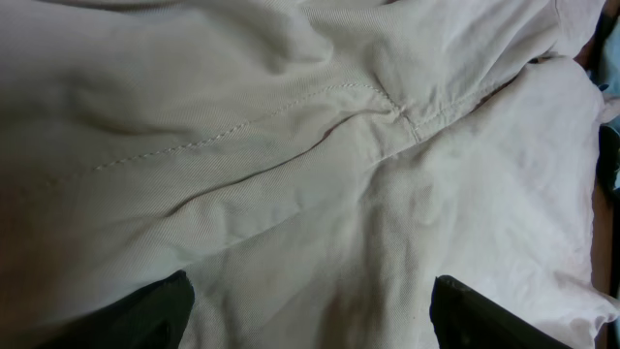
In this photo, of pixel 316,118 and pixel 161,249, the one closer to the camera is pixel 161,249.
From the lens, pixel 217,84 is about 98 mm away.
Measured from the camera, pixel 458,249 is 178 mm away.
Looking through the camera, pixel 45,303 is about 75 mm away.
